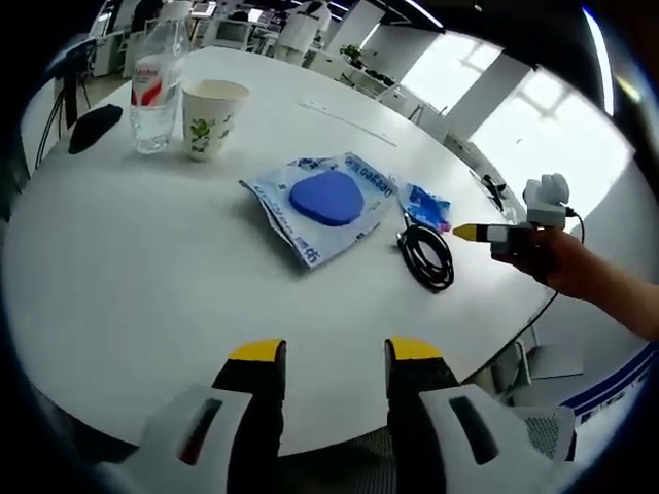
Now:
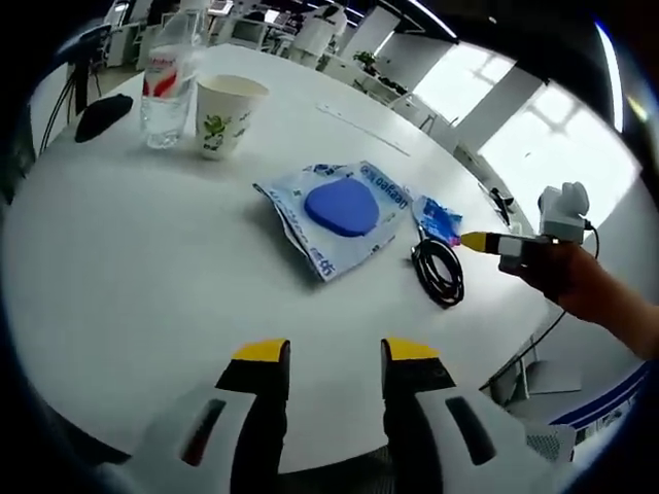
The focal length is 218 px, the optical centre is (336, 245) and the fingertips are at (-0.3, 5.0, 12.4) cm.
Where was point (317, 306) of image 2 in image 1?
[306, 293]
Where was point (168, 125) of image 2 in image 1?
[157, 130]
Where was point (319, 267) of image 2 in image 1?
[305, 255]
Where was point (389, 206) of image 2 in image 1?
[374, 195]
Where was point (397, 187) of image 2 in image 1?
[382, 177]
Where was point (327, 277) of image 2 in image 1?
[313, 264]
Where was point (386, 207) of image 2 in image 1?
[371, 196]
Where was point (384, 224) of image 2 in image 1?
[369, 213]
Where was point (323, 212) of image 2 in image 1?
[308, 204]
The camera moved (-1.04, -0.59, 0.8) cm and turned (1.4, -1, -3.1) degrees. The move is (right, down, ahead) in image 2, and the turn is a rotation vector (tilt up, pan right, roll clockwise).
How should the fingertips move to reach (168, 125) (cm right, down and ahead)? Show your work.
Match in image 1: (157, 130)
Lens distortion: too large to triangulate
Depth by eye ≈ 14.1 cm
Right of the camera ≈ -16.7 cm
Down from the camera ≈ -11.9 cm
From the fingertips = (right, down, depth) - fingertips = (-16.7, -11.9, 14.1) - (-0.3, 5.0, 12.4) = (-16.4, -16.9, 1.7) cm
Between the fingers? no
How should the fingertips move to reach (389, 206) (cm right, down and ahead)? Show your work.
Match in image 1: (374, 195)
Lens distortion: small
Corrected for the turn = (374, 195) rotated by (-1.4, 1, 3.1) degrees = (380, 203)
Parallax in x = 380 - 389 = -9 px, too small to triangulate
Depth by eye ≈ 29.1 cm
Right of the camera ≈ 7.3 cm
Down from the camera ≈ -5.4 cm
From the fingertips = (right, down, depth) - fingertips = (7.3, -5.4, 29.1) - (-0.3, 5.0, 12.4) = (7.6, -10.4, 16.7) cm
Between the fingers? no
